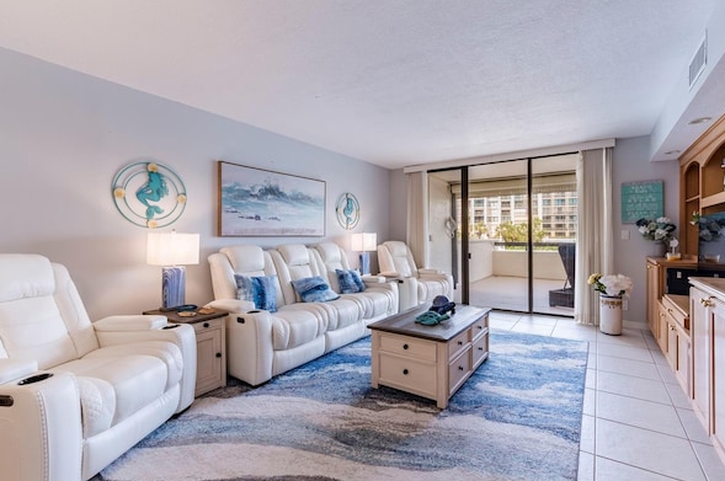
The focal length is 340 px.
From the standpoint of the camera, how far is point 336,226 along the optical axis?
4881mm

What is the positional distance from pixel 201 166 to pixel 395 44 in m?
2.18

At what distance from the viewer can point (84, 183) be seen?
8.47 ft

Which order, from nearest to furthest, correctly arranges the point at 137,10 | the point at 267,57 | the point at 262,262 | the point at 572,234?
the point at 137,10
the point at 267,57
the point at 262,262
the point at 572,234

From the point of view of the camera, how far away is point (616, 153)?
4135 mm

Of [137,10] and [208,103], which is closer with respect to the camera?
[137,10]

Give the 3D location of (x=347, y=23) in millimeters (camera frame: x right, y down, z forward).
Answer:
(-79, -1204, 1886)

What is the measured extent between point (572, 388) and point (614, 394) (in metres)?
0.27

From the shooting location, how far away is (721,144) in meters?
2.61

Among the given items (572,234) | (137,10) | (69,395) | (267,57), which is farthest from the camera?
(572,234)

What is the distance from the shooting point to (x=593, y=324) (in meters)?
4.28

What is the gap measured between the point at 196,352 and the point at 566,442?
240cm

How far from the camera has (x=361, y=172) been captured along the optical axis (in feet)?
17.6

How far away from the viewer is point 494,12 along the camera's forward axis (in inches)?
69.3

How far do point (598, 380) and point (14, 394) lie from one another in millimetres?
3566

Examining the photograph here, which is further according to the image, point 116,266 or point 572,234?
point 572,234

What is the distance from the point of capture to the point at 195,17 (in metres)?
1.87

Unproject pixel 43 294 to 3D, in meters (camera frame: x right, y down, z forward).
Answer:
(-1.93, 0.33, 2.15)

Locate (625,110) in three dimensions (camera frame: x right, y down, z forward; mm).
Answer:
(2484, -1229, 3114)

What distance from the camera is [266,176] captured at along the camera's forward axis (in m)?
3.86

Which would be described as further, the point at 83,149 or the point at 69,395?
the point at 83,149

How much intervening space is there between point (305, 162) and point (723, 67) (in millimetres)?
3745

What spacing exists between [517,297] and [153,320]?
5145mm
